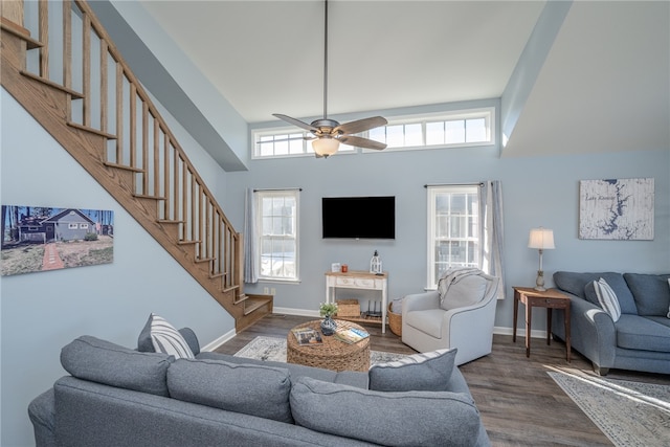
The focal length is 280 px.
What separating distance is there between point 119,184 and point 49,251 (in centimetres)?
70

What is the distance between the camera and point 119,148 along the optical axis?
2326 mm

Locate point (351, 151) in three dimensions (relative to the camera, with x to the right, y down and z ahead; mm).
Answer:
(257, -1143, 4402)

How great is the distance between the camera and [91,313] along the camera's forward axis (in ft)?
6.89

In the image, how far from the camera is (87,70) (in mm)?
2088

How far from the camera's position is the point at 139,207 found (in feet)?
8.14

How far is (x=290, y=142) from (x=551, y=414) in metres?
4.60

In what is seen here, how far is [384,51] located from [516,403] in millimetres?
3613

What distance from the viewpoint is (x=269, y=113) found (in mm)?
4551

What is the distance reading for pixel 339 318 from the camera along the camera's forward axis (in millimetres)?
4145

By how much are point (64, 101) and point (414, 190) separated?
3.83m

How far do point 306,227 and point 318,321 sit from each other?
1.90 metres

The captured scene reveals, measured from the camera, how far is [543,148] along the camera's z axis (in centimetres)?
360

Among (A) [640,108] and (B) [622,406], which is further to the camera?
(A) [640,108]

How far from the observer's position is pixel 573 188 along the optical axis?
12.0 feet

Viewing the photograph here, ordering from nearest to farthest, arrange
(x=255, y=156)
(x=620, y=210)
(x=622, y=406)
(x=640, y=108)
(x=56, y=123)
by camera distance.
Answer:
(x=56, y=123) < (x=622, y=406) < (x=640, y=108) < (x=620, y=210) < (x=255, y=156)

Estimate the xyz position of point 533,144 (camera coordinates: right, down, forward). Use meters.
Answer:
(2.54, -1.01, 3.56)

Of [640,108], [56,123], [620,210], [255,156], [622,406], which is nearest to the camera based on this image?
[56,123]

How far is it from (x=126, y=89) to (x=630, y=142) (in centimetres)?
609

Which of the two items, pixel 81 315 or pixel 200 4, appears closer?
pixel 81 315

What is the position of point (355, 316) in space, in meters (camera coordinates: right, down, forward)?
(0.30, 1.39, 4.15)

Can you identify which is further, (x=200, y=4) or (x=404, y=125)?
(x=404, y=125)

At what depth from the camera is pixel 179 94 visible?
3461 mm
